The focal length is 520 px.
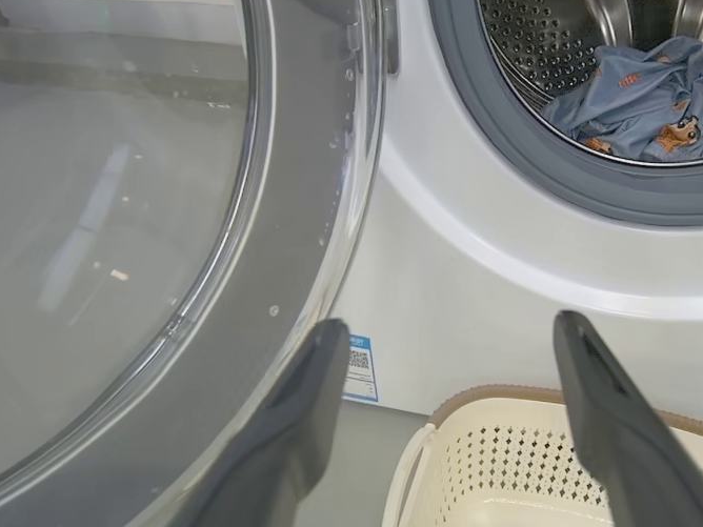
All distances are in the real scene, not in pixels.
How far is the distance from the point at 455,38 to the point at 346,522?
1.449ft

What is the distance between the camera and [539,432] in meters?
0.45

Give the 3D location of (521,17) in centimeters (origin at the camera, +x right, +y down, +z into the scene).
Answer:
(19.1, -28.6, 55.9)

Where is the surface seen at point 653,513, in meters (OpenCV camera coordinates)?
(0.039, 0.034, 0.063)

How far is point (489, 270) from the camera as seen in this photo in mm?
401

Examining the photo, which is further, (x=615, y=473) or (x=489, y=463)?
(x=489, y=463)

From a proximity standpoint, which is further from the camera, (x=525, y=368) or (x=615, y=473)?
(x=525, y=368)

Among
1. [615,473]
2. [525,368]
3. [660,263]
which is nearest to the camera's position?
[615,473]

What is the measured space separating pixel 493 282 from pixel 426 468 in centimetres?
15.7

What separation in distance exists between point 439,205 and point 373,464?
0.30m

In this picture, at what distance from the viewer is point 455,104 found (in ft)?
1.13

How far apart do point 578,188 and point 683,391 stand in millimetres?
218

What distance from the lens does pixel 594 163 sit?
36.7cm

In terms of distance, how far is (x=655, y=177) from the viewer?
360mm

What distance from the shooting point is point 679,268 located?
35.6 centimetres

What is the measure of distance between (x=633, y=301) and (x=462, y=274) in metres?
0.14

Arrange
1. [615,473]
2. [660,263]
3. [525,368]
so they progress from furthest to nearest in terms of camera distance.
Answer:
1. [525,368]
2. [660,263]
3. [615,473]

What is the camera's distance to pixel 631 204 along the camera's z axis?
34.5cm

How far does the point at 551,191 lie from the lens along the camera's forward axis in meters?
0.36

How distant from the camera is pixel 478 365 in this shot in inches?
18.92

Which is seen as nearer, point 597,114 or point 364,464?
point 597,114

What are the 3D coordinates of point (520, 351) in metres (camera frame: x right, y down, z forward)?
(0.148, 0.080, 0.449)

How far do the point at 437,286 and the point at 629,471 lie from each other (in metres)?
0.37
